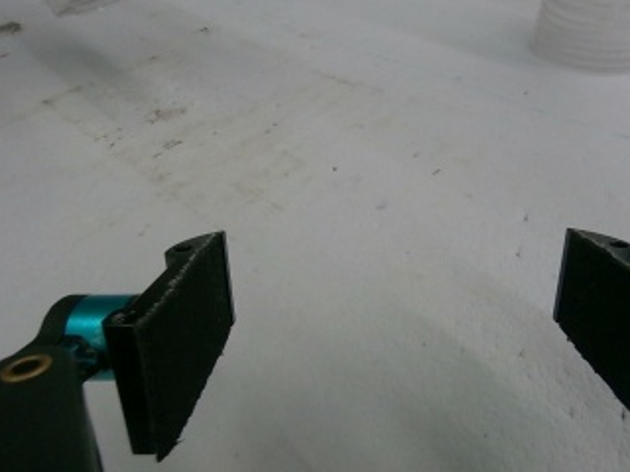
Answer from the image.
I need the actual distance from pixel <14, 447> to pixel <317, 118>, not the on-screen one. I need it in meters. 0.192 m
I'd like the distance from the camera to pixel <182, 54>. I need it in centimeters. 28.7 cm
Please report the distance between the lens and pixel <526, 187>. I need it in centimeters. 16.8 cm
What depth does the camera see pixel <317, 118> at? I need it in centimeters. 21.8 cm
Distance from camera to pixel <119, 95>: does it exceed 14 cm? yes
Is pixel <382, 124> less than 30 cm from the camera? yes
